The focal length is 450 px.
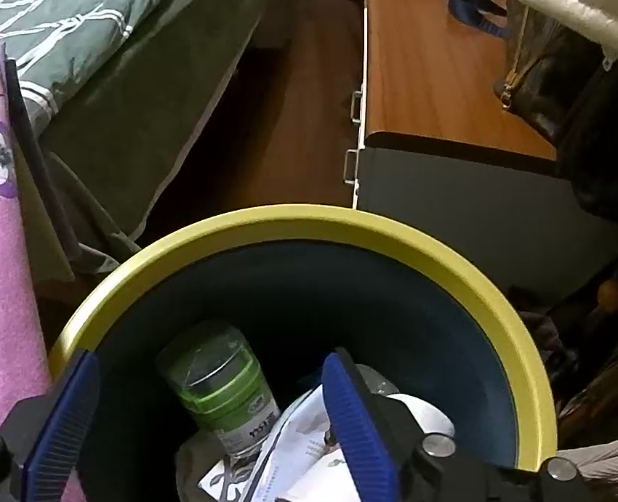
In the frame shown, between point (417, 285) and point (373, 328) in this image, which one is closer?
point (417, 285)

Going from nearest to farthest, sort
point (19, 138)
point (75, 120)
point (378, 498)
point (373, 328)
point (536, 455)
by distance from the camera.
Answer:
point (378, 498) → point (536, 455) → point (373, 328) → point (19, 138) → point (75, 120)

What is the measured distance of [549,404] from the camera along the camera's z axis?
0.179 m

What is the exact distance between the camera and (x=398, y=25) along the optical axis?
2.447 feet

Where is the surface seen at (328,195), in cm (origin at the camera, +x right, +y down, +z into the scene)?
(6.0, -16.6, 135.1)

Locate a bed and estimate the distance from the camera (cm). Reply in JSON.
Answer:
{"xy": [39, 11], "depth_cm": 88.7}

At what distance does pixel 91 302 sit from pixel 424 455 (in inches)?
7.22

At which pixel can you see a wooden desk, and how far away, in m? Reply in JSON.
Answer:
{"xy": [423, 61], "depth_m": 0.646}

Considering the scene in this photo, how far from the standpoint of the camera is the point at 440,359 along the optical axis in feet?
0.838

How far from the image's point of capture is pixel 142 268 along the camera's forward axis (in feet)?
0.723

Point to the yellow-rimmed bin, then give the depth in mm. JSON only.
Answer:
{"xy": [526, 352], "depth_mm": 197}

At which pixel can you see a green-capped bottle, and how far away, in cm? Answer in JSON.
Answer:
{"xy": [220, 381], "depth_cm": 24.1}

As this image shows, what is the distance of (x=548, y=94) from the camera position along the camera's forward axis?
49.2 cm

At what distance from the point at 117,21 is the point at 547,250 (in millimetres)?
880

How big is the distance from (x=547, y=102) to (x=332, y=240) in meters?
0.432

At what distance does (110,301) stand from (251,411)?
0.107m

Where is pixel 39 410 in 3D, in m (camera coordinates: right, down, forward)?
(-0.055, 0.035, 0.077)

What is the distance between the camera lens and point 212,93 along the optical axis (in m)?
1.180

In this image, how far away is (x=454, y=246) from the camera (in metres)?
0.624

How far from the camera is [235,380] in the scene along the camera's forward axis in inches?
9.64

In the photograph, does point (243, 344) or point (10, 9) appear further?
point (10, 9)
